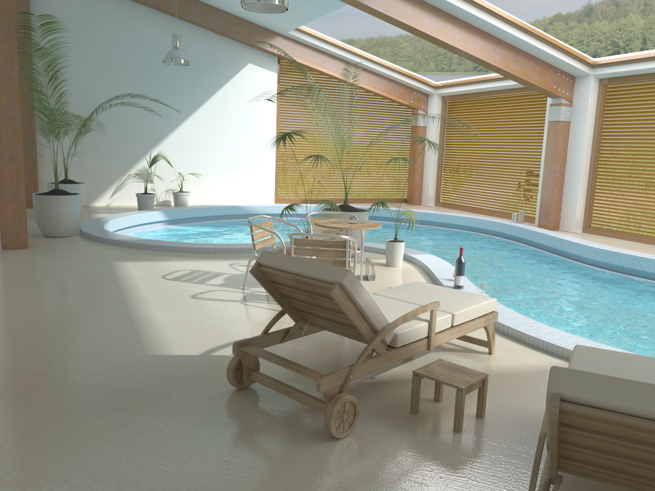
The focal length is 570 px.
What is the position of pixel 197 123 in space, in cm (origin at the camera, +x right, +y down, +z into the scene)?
(-308, -289, 1344)

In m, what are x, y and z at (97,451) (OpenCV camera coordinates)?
(-1.10, 0.99, 2.71)

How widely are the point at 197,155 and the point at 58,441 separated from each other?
11352 millimetres

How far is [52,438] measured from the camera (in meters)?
2.81

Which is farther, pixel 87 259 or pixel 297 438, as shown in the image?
pixel 87 259

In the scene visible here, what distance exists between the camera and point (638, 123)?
34.4 ft

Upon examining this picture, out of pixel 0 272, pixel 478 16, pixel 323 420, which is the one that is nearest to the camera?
pixel 323 420

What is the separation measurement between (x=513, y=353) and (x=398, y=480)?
6.73 feet

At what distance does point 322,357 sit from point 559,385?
2555 mm

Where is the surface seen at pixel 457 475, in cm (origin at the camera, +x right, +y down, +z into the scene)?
(60, 107, 263)

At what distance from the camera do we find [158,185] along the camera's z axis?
13296mm

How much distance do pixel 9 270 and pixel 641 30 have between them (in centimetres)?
1773

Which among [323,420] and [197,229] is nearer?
[323,420]

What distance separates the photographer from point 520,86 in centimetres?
1273

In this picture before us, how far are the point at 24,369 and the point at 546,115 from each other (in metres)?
11.1

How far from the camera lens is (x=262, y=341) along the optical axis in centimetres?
346

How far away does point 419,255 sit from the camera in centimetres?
778

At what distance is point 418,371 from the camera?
3.19 metres

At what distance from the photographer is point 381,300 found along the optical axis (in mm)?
3984

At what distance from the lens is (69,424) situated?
9.72 ft

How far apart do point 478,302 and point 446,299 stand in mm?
228

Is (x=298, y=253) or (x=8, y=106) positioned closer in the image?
(x=298, y=253)

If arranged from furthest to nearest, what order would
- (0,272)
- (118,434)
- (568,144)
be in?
(568,144) > (0,272) > (118,434)
